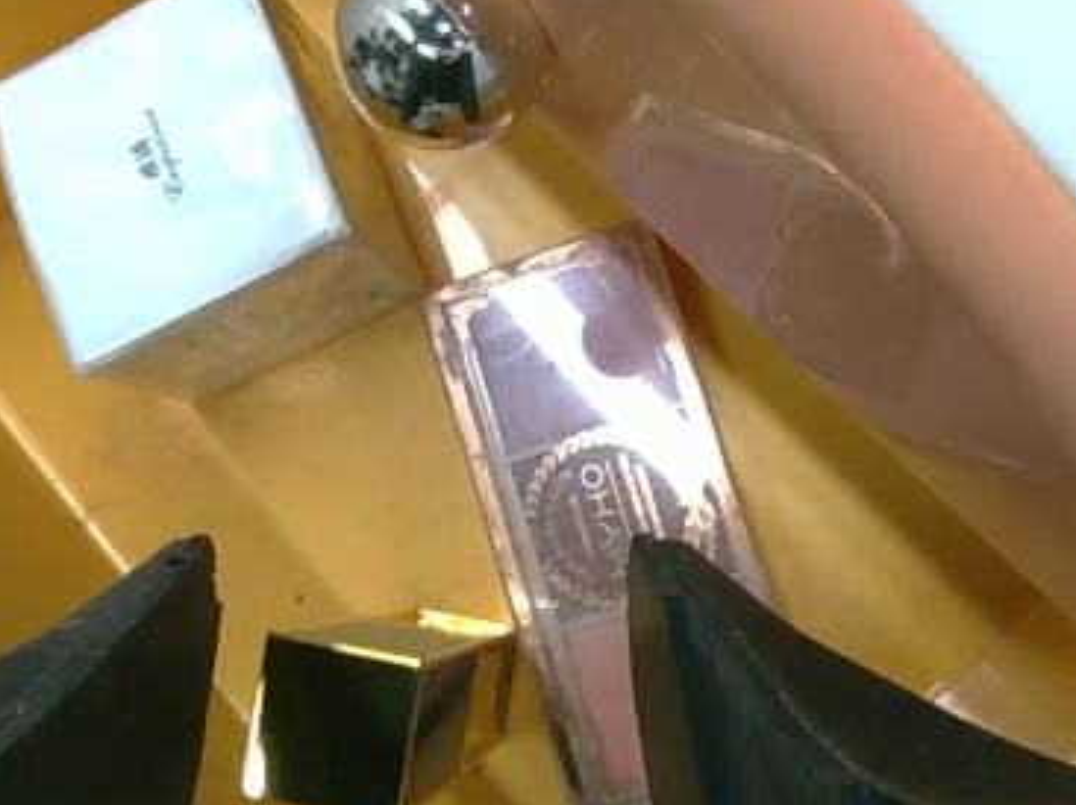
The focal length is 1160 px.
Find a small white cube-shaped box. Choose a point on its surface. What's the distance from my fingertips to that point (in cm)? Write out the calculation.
Where the fingertips would meet: pixel (428, 568), depth: about 14.9 cm
Small white cube-shaped box: pixel (207, 215), depth: about 19.4 cm
Forward = object depth - fingertip depth = 19.4 - 14.9 = 4.5 cm
Right of the fingertips: about -3.9 cm
Down from the fingertips: about -5.3 cm
Straight-line distance = sqrt(forward^2 + right^2 + down^2) = sqrt(4.5^2 + (-3.9)^2 + (-5.3)^2) = 8.0 cm
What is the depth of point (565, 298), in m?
0.218
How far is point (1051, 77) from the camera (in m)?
0.070
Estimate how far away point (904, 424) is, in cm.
12.3
